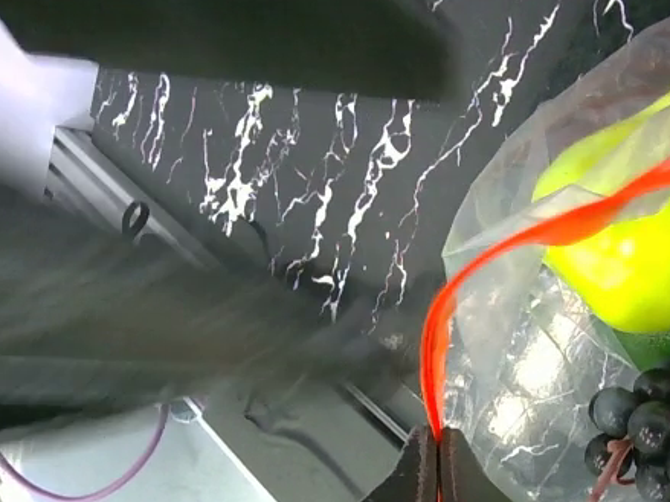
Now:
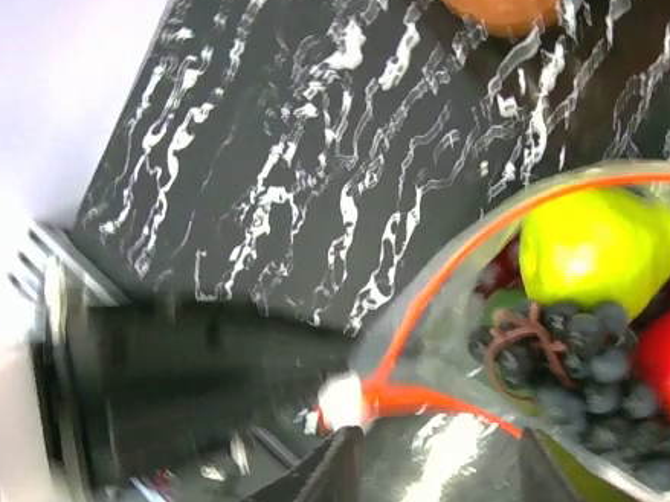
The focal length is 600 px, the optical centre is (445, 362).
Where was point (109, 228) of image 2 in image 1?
[120, 120]
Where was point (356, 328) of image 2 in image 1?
[372, 196]
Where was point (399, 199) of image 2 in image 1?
hidden
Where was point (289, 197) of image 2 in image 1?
hidden
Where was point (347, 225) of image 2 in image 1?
hidden
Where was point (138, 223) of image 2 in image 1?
[145, 110]
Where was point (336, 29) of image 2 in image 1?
out of view
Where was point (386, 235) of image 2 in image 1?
hidden
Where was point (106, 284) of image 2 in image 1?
[125, 184]
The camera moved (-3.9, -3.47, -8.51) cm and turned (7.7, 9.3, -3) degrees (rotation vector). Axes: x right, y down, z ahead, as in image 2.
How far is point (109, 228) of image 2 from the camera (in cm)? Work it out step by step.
In image 1: (120, 120)
Lens distortion: small
Corrected for the turn = (120, 120) rotated by (-7.7, -9.3, 3) degrees = (14, 170)
Parallax in x = 14 - 109 = -95 px
Pixels from centre = 14 - 445 = -431 px
Depth = (focal length × move right - pixels from centre × move ahead) / parallax = (600 × (-3.9) - (-431) × (-8.51)) / (-95) = (-2340 - 3667.81) / (-95) = -6007.81 / (-95) = 63.2 cm
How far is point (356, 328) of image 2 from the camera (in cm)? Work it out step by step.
In image 1: (372, 196)
Lens distortion: small
Corrected for the turn = (372, 196) rotated by (-7.7, -9.3, 3) degrees = (281, 270)
Parallax in x = 281 - 356 = -75 px
Pixels from centre = 281 - 445 = -164 px
Depth = (focal length × move right - pixels from centre × move ahead) / parallax = (600 × (-3.9) - (-164) × (-8.51)) / (-75) = (-2340 - 1395.64) / (-75) = -3735.64 / (-75) = 49.8 cm
